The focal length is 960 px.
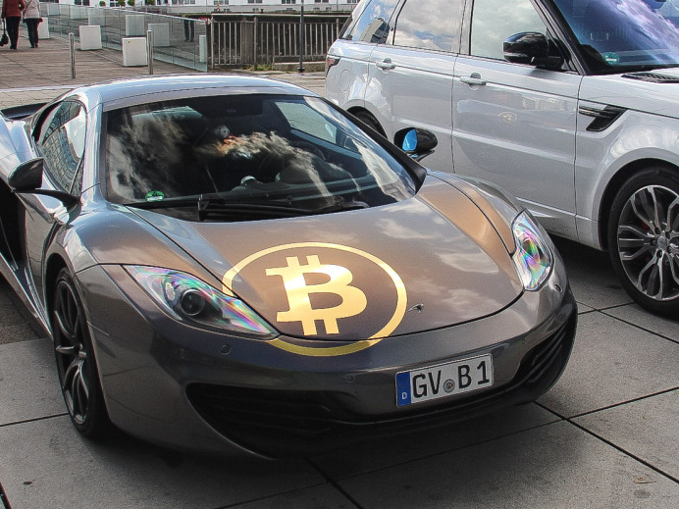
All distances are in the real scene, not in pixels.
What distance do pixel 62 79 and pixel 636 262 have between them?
54.1 ft

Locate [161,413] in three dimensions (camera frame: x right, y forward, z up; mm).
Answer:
(-573, 3206, -515)

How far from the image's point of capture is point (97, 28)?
26591 millimetres

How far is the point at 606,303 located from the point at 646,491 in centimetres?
212

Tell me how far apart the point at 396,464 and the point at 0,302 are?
3.03 meters

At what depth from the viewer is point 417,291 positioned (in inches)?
131

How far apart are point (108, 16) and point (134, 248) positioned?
24769 millimetres

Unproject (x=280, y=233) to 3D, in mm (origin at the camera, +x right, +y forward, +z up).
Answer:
(-216, 3594, 77)

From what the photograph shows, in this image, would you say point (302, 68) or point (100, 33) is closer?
point (302, 68)

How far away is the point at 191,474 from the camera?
3503 millimetres

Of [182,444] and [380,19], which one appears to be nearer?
[182,444]

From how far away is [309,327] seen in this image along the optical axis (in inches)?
124

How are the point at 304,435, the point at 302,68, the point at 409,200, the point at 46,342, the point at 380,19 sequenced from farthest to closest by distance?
the point at 302,68
the point at 380,19
the point at 46,342
the point at 409,200
the point at 304,435

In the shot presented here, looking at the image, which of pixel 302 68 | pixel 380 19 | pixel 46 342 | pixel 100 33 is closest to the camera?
pixel 46 342

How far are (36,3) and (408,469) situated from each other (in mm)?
27346

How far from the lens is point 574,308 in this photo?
367cm

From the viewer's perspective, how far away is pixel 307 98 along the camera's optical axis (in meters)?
4.70

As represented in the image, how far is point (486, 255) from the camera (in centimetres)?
361

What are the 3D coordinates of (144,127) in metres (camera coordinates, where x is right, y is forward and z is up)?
(-0.83, 4.23, 0.55)

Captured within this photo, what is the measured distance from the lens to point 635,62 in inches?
210

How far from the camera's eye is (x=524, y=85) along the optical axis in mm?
5576

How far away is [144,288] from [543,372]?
1.42m
